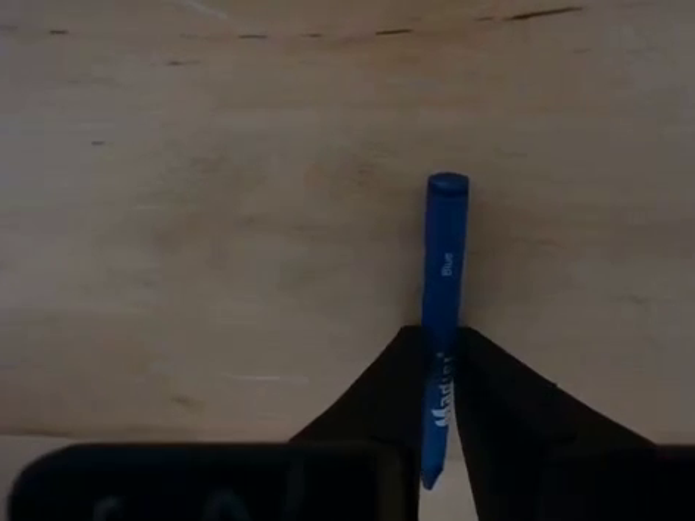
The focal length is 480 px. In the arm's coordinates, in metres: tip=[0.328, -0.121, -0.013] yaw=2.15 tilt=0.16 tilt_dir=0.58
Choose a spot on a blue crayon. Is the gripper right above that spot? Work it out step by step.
Blue crayon: at (443, 252)
Where the gripper would land: (444, 347)
Offset right in the picture: about -0.002 m
Offset up in the picture: about 0.029 m
Picture right, in the arm's axes = (cos(yaw), sin(yaw)) = (cos(2.15), sin(2.15)) = (-0.547, 0.837)
Picture up, in the arm's axes = (-sin(yaw), cos(yaw)) = (-0.837, -0.547)
Move = offset right * picture right + offset up * picture up = -0.002 * (-0.547, 0.837) + 0.029 * (-0.837, -0.547) = (-0.023, -0.018) m
New position = tip + move = (0.328, -0.121) + (-0.023, -0.018) = (0.305, -0.139) m
Distance to move = sqrt((-0.023)^2 + (-0.018)^2) = 0.029 m
Lined up (within 0.02 m)? 0.029 >= 0.02, so no
